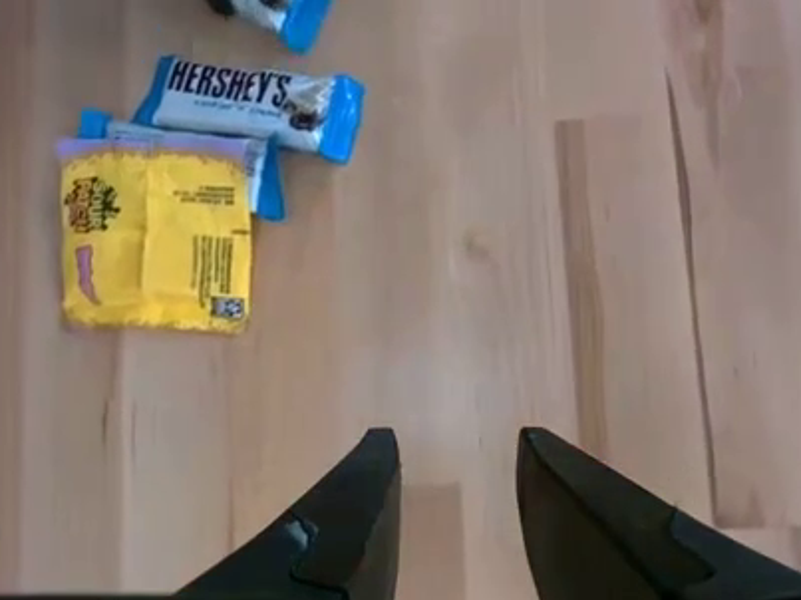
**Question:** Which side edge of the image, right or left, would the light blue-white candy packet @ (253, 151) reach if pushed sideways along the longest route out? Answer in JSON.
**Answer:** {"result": "right"}

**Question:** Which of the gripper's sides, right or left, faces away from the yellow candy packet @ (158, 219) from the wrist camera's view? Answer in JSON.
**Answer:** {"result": "right"}

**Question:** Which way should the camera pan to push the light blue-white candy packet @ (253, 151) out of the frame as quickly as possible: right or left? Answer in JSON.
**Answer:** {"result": "right"}

